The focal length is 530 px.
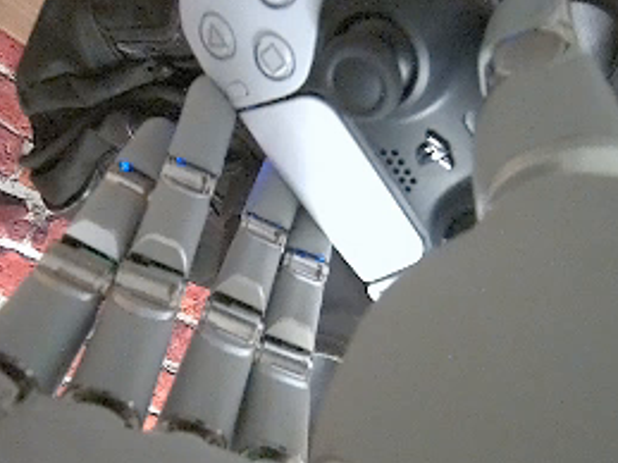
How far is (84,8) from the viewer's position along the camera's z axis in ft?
1.01

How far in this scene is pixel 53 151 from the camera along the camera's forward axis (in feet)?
1.19

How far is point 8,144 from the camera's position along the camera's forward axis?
2.258ft

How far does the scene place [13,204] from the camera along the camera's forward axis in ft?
2.23

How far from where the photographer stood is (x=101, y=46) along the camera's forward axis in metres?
0.32
